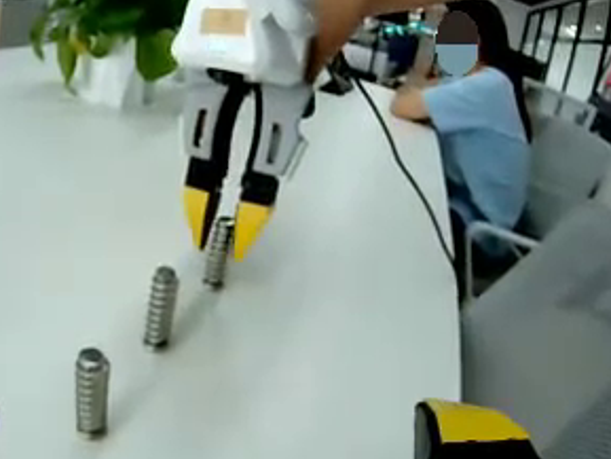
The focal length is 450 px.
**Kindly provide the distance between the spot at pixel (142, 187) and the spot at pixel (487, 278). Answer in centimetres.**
111.4 centimetres

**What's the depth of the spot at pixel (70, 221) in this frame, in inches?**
14.0 inches

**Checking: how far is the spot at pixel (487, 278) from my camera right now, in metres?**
1.272 metres

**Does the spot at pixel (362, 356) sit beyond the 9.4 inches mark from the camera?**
yes

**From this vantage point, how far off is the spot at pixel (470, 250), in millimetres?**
1161 millimetres

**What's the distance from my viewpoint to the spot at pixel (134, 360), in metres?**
0.248 metres

